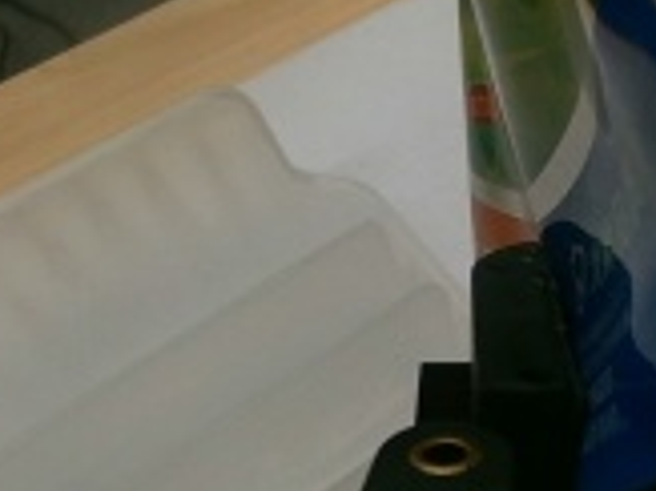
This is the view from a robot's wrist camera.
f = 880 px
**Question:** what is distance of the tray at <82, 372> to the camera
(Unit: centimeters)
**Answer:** About 25.0 cm

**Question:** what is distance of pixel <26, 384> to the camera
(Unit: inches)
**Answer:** About 9.6 in

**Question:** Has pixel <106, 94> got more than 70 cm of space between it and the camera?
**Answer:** No

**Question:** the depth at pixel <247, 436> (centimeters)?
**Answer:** About 26.0 cm

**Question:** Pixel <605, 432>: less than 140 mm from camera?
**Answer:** Yes

